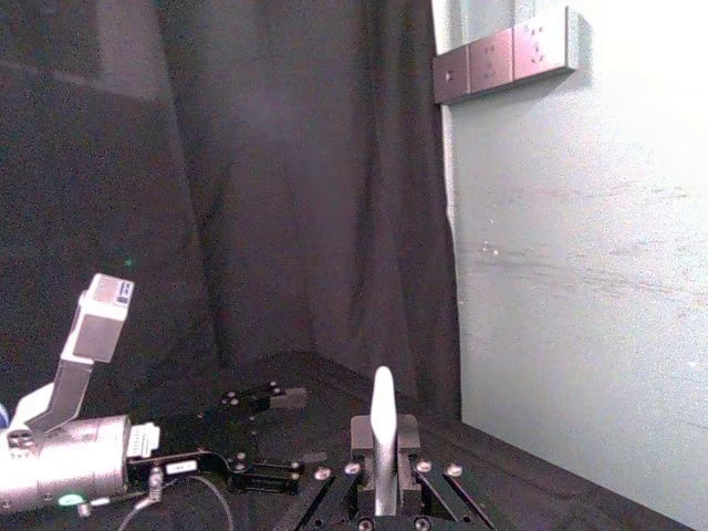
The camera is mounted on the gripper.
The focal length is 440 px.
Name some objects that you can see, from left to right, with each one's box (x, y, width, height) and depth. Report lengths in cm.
black curtain: [0, 0, 217, 417], 67.4 cm
black curtain: [162, 0, 298, 416], 81.8 cm
wall power socket: [469, 28, 44, 66], 74.3 cm
wall power socket: [513, 8, 66, 73], 66.5 cm

